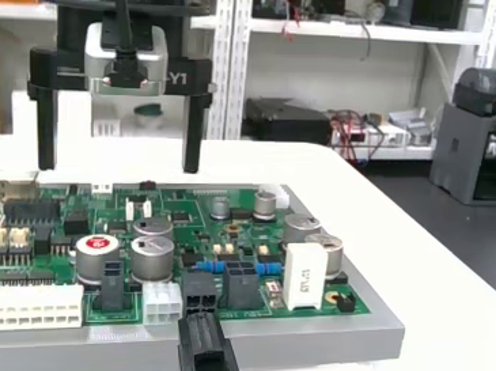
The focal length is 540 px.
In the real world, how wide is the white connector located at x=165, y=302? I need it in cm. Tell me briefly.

Roughly 1.4cm.

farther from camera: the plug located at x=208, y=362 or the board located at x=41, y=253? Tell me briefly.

The board.

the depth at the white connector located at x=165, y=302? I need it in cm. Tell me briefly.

It's roughly 20.3cm from the lens.

